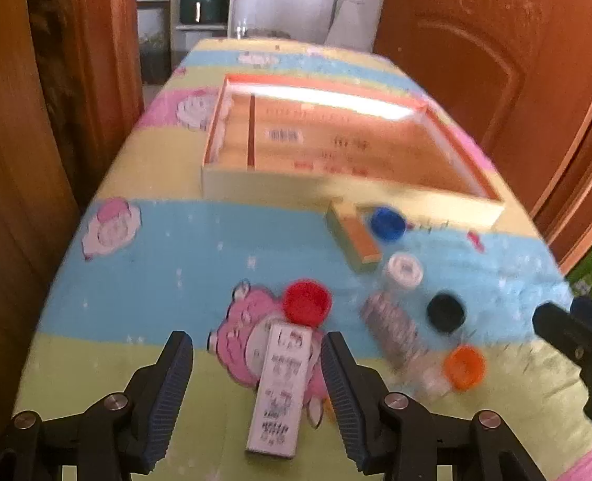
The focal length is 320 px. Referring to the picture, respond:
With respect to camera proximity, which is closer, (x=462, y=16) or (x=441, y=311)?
(x=441, y=311)

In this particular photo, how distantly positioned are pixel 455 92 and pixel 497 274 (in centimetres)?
75.2

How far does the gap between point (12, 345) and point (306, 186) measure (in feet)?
0.835

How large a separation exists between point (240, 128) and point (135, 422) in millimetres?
332

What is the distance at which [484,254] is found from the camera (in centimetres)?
28.1

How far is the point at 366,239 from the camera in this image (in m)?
0.238

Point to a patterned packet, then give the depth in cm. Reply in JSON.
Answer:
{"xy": [390, 323], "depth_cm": 19.0}

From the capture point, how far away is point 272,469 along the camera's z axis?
136 mm

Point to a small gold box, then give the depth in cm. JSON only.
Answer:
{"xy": [352, 237], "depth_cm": 23.7}

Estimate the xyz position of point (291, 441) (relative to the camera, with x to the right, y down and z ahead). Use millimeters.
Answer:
(0, 102, 141)

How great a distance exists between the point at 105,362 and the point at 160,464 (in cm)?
6.8

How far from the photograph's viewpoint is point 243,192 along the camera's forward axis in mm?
255

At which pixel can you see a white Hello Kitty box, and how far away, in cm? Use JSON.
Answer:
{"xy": [280, 393], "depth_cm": 15.8}

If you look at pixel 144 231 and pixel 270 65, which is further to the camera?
pixel 270 65

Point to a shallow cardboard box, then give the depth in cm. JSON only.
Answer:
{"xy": [348, 142], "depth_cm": 35.8}

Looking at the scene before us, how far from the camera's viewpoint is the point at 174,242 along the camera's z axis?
0.735 ft

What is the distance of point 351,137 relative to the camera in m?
0.369

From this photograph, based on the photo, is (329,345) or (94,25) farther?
(94,25)

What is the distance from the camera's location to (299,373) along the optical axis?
0.169 meters

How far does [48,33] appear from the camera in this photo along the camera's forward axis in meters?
0.143

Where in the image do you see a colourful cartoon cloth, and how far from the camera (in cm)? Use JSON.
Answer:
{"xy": [171, 263], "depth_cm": 21.1}

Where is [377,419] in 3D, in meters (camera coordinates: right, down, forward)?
(0.022, 0.046, 0.072)
